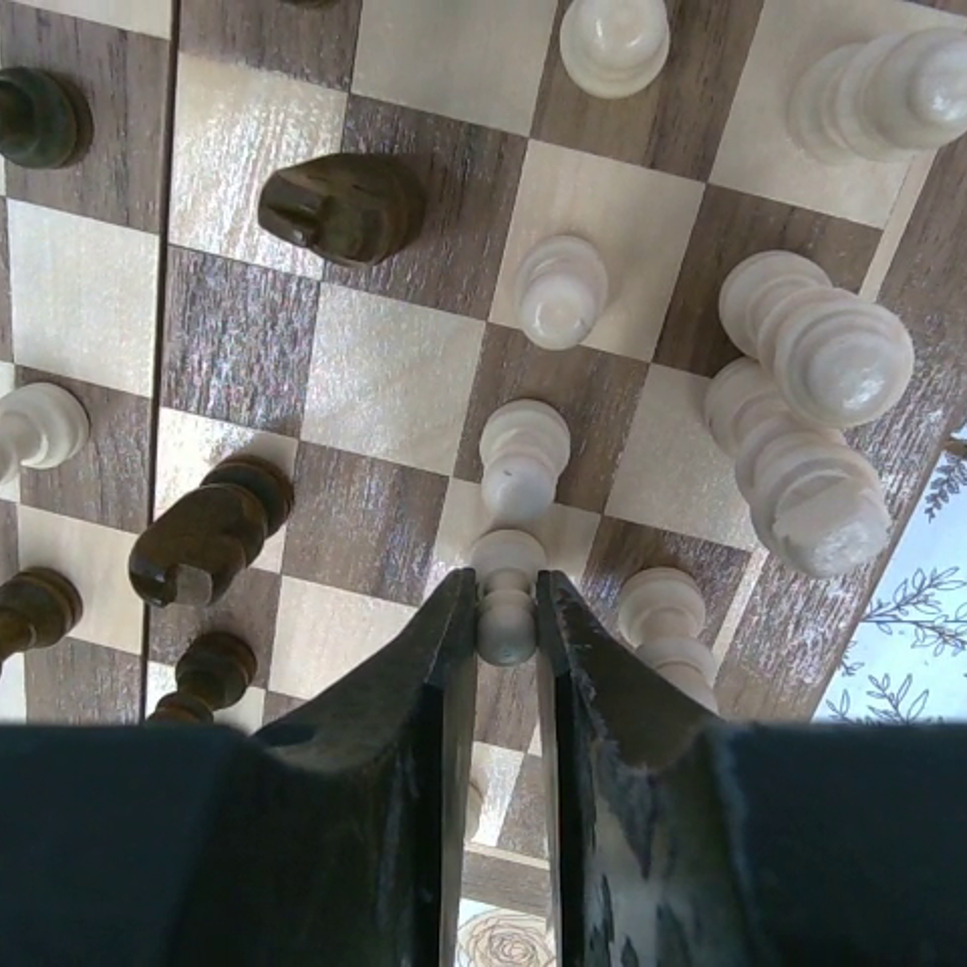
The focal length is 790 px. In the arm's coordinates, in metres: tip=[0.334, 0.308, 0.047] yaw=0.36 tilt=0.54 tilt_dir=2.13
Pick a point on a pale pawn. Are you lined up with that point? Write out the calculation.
Pale pawn: at (35, 428)
Spot straight below the gripper: (502, 594)
Error right in the image ≈ -0.085 m
Error up in the image ≈ 0.032 m
Image right, in the arm's axes = (cos(yaw), sin(yaw)) = (cos(0.36), sin(0.36)) = (0.936, 0.352)
Image up, in the arm's axes = (-sin(yaw), cos(yaw)) = (-0.352, 0.936)
Move = error right * image right + error up * image up = -0.085 * (0.936, 0.352) + 0.032 * (-0.352, 0.936) = (-0.091, 0.000) m
Goal = tip + move = (0.334, 0.308) + (-0.091, 0.000) = (0.243, 0.308) m
Distance to move = sqrt((-0.091)^2 + 0.000^2) = 0.091 m
Lined up (within 0.02 m)? 0.091 >= 0.02, so no
